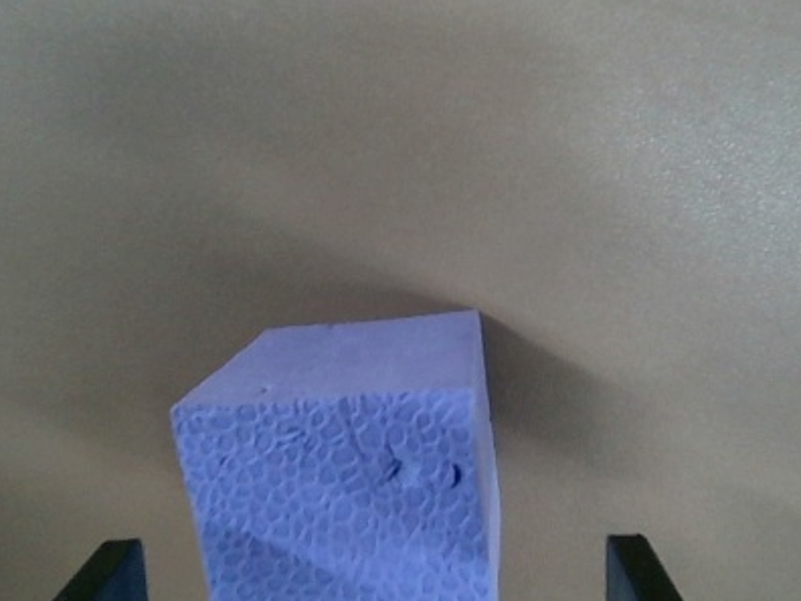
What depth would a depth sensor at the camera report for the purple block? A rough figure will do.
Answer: 15 cm.
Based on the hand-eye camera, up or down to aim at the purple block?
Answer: Up.
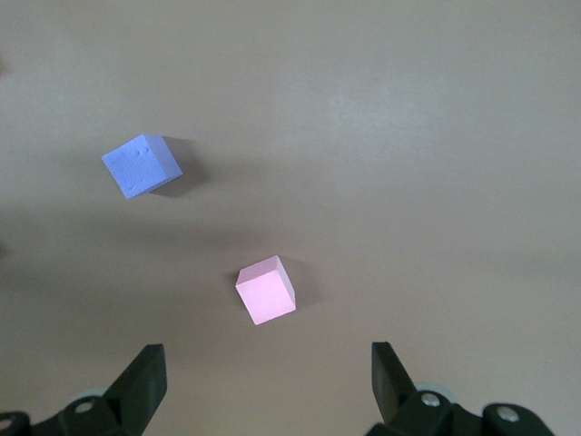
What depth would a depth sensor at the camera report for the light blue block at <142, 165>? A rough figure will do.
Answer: 42 cm.
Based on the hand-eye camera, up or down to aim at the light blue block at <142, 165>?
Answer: Up.
